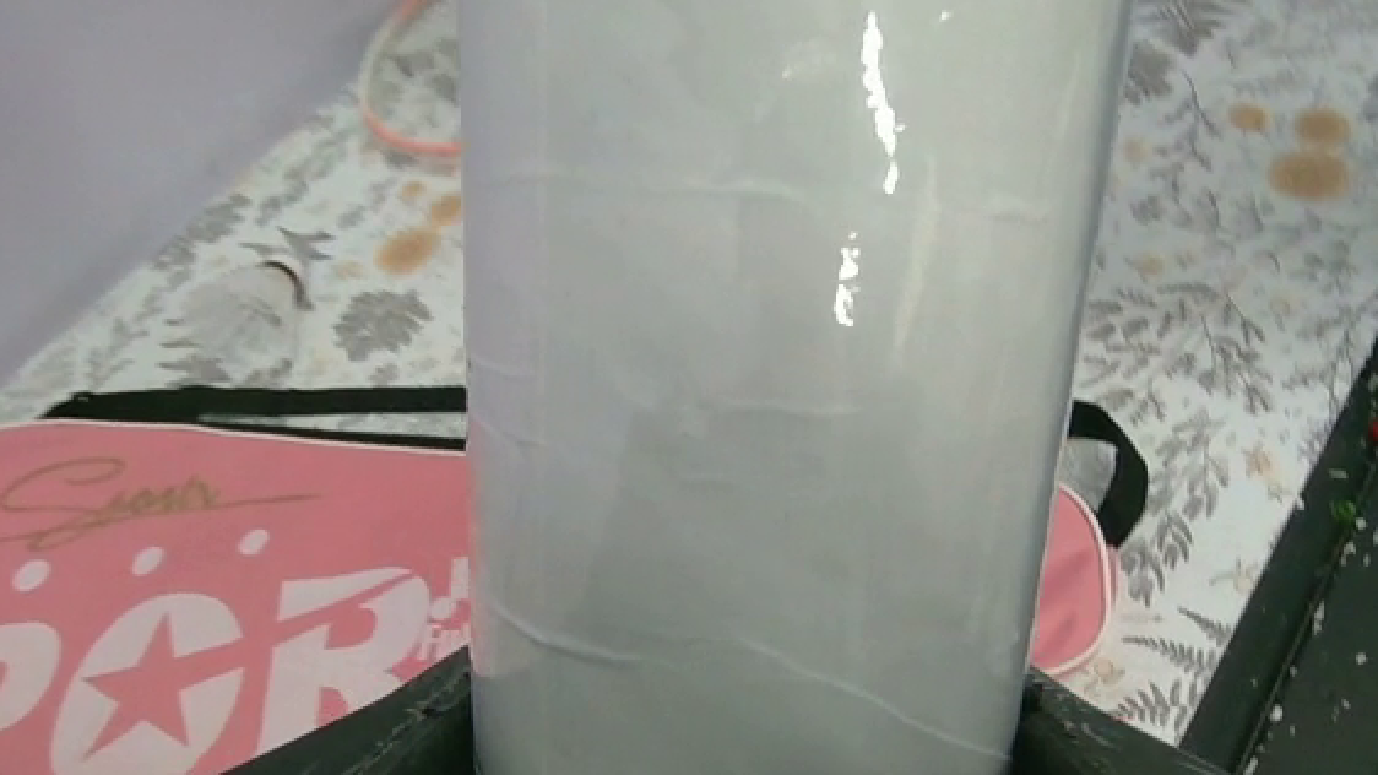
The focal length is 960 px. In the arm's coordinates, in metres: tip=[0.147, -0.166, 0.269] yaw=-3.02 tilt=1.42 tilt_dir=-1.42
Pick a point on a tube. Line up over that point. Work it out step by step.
Tube: pixel (785, 170)
Going straight down, the gripper lands at: (736, 653)
Error right in the picture ≈ 0.020 m
Error up in the picture ≈ -0.001 m
Picture right, in the arm's axes = (cos(yaw), sin(yaw)) = (cos(-3.02), sin(-3.02)) = (-0.993, -0.121)
Picture up, in the arm's axes = (-sin(yaw), cos(yaw)) = (0.121, -0.993)
Move = error right * picture right + error up * picture up = 0.020 * (-0.993, -0.121) + (-0.001) * (0.121, -0.993) = (-0.020, -0.001) m
Target = tip + move = (0.147, -0.166) + (-0.020, -0.001) = (0.127, -0.167) m
Length of the move = sqrt((-0.020)^2 + (-0.001)^2) = 0.02002 m
Lined up before the move (within 0.02 m)? 0.02002 >= 0.02, so no
